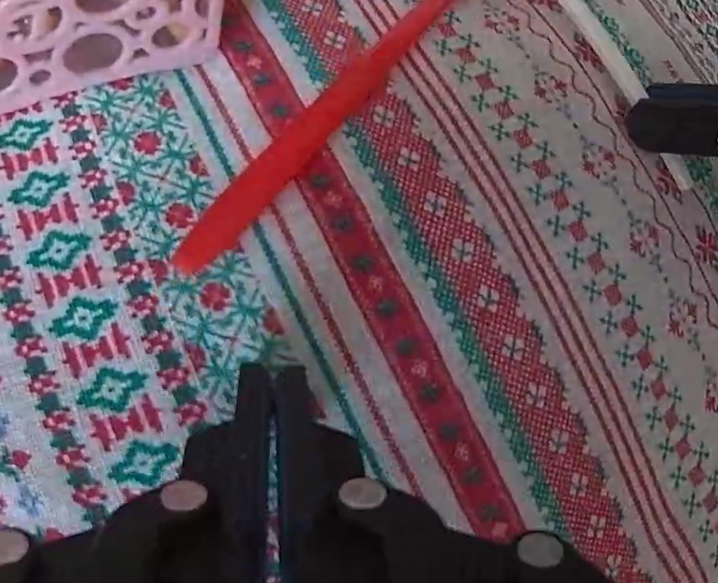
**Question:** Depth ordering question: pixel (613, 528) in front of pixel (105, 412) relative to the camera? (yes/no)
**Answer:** No.

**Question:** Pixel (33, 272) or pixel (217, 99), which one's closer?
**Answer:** Pixel (33, 272).

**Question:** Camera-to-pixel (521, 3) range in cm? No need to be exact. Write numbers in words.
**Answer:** Nineteen centimetres.

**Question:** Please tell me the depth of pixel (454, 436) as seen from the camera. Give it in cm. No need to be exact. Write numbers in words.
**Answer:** Fourteen centimetres.

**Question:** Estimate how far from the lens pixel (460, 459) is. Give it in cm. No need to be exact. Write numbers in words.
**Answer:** Fourteen centimetres.

